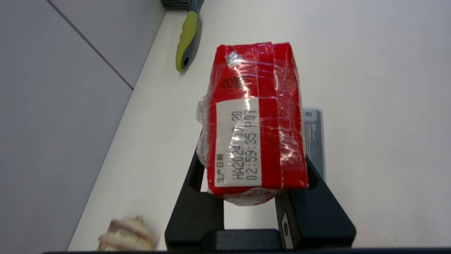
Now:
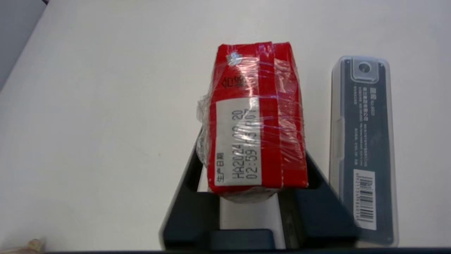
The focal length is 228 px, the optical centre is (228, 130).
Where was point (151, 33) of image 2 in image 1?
[193, 102]
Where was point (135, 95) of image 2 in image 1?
[186, 137]
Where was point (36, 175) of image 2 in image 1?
[135, 184]
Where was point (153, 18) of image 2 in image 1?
[193, 93]
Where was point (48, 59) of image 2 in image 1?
[137, 120]
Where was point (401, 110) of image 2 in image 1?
[334, 136]
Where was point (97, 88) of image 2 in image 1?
[165, 134]
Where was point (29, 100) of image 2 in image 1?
[128, 143]
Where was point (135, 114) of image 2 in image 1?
[187, 147]
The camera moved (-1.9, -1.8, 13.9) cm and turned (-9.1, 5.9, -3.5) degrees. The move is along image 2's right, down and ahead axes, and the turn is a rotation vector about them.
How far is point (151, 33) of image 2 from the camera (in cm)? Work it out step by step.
Same point in image 1: (193, 102)
Lens distortion: small
Corrected for the turn = (193, 102) rotated by (9.1, -5.9, 3.5) degrees = (170, 60)
Shift in y = 60 − 33 = 27 px
Pixels from centre = 60 − 130 = -70 px
Depth = (focal length × move down − pixels from centre × move ahead) ÷ shift = (228 × (-1.8) − (-70) × 13.9) ÷ 27 = (-410.4 − (-973)) ÷ 27 = 562.6 ÷ 27 = 20.8 cm
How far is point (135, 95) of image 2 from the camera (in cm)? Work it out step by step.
Same point in image 1: (186, 137)
Lens distortion: small
Corrected for the turn = (186, 137) rotated by (9.1, -5.9, 3.5) degrees = (161, 97)
Shift in x = 161 − 135 = 26 px
Pixels from centre = 161 − 228 = -67 px
Depth = (focal length × move right − pixels from centre × move ahead) ÷ shift = (228 × (-1.9) − (-67) × 13.9) ÷ 26 = (-433.2 − (-931.3)) ÷ 26 = 498.1 ÷ 26 = 19.2 cm
